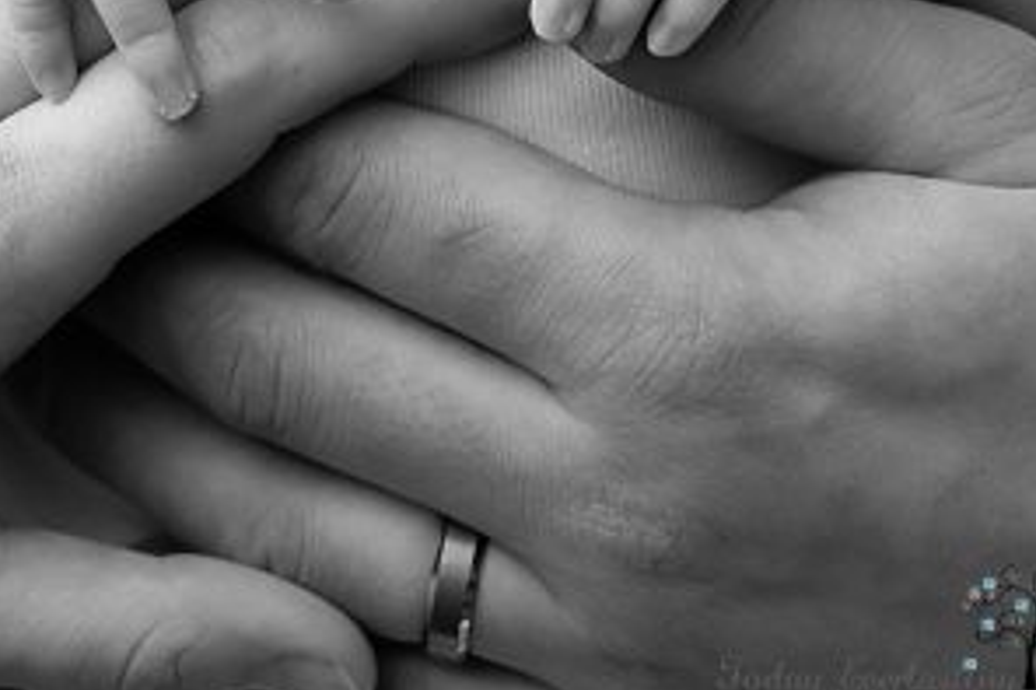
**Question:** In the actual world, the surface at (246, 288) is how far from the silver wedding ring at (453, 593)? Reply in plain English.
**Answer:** As the crow flies, the surface at (246, 288) to the silver wedding ring at (453, 593) is 55 millimetres.

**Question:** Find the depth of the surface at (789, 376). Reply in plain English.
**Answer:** The estimated depth of the surface at (789, 376) from the camera is 522 millimetres.

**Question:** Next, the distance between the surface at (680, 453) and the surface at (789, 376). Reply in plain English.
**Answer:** The Euclidean distance from the surface at (680, 453) to the surface at (789, 376) measures 19 millimetres.

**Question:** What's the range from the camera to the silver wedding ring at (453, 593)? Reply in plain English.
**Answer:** The estimated depth of the silver wedding ring at (453, 593) from the camera is 541 millimetres.

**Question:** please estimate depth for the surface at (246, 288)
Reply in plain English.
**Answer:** The surface at (246, 288) has a depth from the camera of 535 millimetres.

